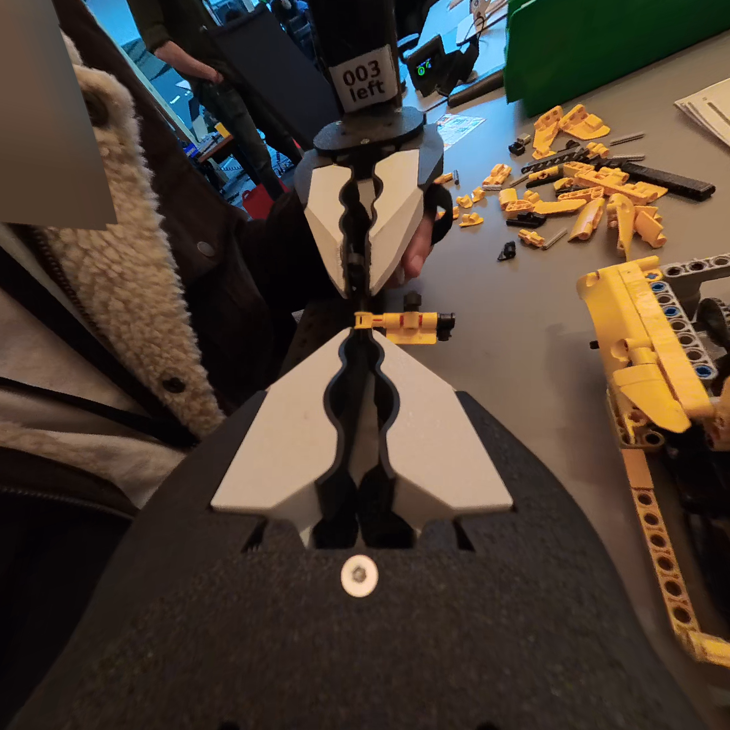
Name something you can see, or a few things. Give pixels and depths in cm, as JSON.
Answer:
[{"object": "small dark screen", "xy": [426, 65], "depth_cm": 64.5}, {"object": "green board", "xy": [616, 47], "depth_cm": 31.2}]

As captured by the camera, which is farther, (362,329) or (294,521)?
(362,329)

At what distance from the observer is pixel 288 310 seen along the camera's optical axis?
0.397 m

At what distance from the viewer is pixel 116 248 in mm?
174

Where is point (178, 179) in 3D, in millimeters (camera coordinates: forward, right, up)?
(260, -158, 158)

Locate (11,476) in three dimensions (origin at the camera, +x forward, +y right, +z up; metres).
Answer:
(0.131, -0.151, -0.048)

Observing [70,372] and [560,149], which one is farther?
[560,149]

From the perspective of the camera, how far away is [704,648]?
0.283 feet

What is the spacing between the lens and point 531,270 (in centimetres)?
24.6

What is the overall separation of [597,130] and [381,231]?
315 millimetres

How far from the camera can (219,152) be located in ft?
10.284

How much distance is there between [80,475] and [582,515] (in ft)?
0.663

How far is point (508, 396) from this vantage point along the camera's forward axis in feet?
0.648

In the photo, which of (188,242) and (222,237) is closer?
(188,242)

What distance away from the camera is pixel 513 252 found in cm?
25.9

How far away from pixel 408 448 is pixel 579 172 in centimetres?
32.5

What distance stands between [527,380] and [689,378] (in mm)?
83

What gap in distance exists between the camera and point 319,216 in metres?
0.159
